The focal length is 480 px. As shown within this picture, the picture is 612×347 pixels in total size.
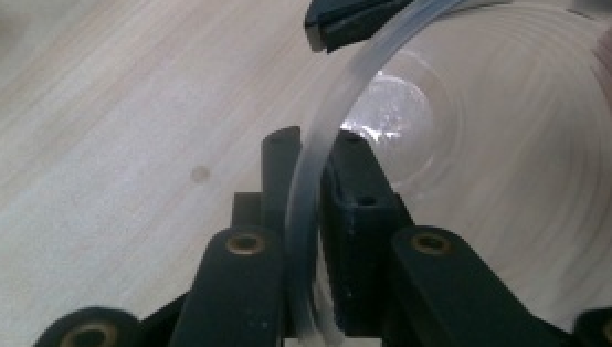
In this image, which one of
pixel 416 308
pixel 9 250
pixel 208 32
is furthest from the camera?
pixel 208 32

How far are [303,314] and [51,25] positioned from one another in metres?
0.148

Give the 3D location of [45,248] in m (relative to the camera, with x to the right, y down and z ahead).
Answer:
(-0.080, 0.023, 0.143)

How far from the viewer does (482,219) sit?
0.600 ft

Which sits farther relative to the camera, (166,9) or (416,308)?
(166,9)

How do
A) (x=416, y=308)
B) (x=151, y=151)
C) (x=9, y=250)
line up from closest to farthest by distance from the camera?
1. (x=416, y=308)
2. (x=9, y=250)
3. (x=151, y=151)

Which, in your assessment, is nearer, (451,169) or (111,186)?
(111,186)

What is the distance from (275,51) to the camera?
189mm

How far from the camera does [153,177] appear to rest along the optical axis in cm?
16.0

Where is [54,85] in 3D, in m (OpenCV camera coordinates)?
(-0.089, -0.031, 0.160)

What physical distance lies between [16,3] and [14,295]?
10.5 cm

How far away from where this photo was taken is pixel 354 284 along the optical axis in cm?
7.8

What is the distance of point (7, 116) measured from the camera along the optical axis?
152 mm

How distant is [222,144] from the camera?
0.559 feet

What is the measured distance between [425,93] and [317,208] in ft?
0.364

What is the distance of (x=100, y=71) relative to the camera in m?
0.166

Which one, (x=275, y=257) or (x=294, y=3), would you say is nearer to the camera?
(x=275, y=257)

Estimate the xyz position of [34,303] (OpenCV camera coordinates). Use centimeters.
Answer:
(-8.0, 3.9, 13.8)

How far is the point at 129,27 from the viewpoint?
175mm

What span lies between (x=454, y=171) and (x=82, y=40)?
14.7 cm

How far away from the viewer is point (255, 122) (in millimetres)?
177

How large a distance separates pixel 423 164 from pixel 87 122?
0.122 meters
